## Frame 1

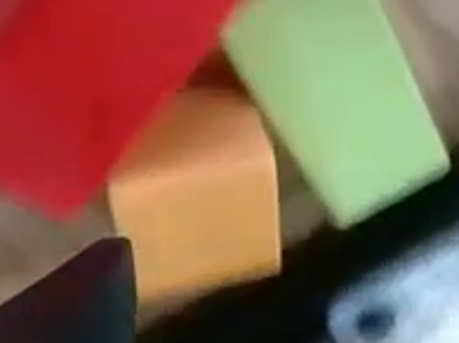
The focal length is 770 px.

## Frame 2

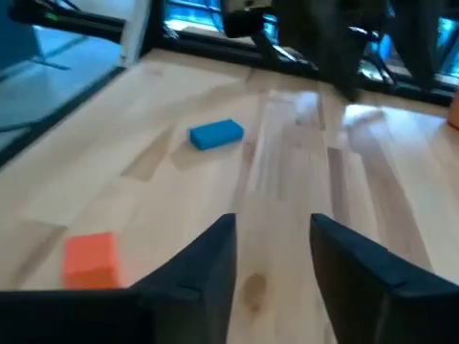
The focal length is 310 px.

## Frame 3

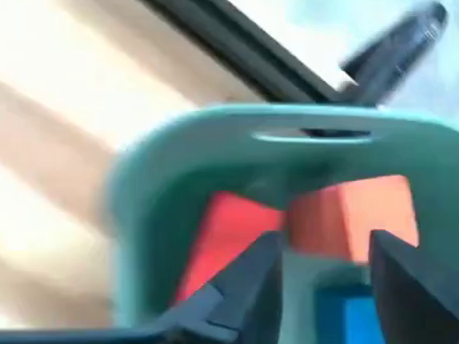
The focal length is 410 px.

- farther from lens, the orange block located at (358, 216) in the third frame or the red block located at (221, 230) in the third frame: the red block
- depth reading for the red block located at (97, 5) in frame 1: 4.7 in
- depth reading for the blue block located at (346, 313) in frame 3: 6.8 in
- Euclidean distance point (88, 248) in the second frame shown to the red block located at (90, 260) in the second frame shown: 0.4 in
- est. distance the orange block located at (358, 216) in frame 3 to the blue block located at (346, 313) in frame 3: 2.2 in
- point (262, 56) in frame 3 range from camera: 7.8 in
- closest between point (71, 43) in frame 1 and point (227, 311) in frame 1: point (71, 43) in frame 1
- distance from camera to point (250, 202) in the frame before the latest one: 11.8 in
